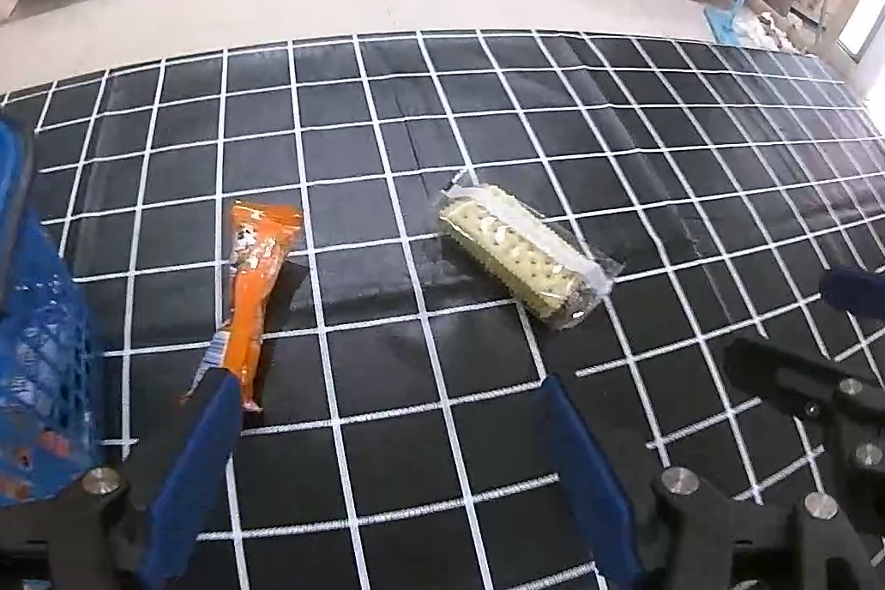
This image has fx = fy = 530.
In a photo editor, should I drag the cracker pack at (x=520, y=259) left or right to bring it horizontally closer to the orange pack at (x=252, y=291)?
A: right
B: left
B
Viewing this image upside down (turned, not mirrored), which side of the cracker pack at (x=520, y=259) is the orange pack at (x=252, y=291) on, right or left?
A: left
B: right
B
